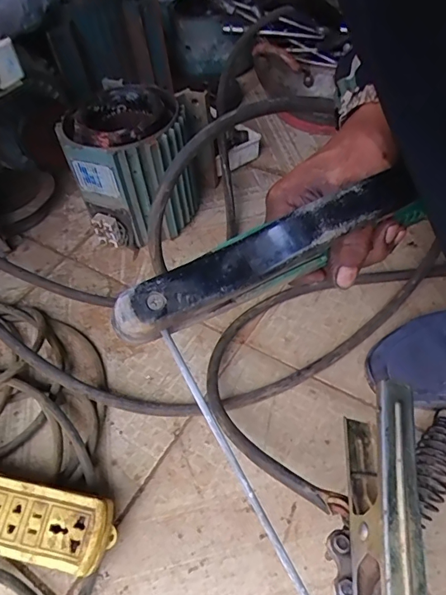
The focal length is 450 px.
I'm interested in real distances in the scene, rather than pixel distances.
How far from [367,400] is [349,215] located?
11.30 inches

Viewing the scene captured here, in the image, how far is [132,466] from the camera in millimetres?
462

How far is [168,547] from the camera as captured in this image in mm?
411

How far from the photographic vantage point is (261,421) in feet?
1.566

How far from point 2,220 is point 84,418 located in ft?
1.214

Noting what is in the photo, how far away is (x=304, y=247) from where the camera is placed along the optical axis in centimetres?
25.0

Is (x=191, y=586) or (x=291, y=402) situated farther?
(x=291, y=402)

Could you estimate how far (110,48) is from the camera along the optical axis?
2.896 feet

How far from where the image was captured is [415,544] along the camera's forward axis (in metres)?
0.258

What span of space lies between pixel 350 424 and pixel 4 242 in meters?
0.580

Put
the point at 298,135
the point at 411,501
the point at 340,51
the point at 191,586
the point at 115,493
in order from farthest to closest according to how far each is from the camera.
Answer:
1. the point at 298,135
2. the point at 340,51
3. the point at 115,493
4. the point at 191,586
5. the point at 411,501

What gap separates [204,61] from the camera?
0.942m

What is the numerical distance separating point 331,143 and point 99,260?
1.458 feet

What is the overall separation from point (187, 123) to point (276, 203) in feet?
1.195

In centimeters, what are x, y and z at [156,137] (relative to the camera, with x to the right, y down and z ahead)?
(-8.4, -20.3, 56.7)

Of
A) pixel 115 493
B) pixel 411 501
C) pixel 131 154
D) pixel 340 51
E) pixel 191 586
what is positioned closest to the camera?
pixel 411 501

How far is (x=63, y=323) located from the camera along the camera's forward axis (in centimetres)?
58.9

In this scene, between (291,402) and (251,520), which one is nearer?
(251,520)

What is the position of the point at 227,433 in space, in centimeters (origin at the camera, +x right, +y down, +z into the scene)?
(0.4, 12.7, 41.9)

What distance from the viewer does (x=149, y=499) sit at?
43.9 cm

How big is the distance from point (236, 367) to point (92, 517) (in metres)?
0.217

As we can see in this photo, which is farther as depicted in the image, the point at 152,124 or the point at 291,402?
the point at 152,124

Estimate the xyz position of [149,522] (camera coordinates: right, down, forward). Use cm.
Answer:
(-7.0, 21.3, 42.6)
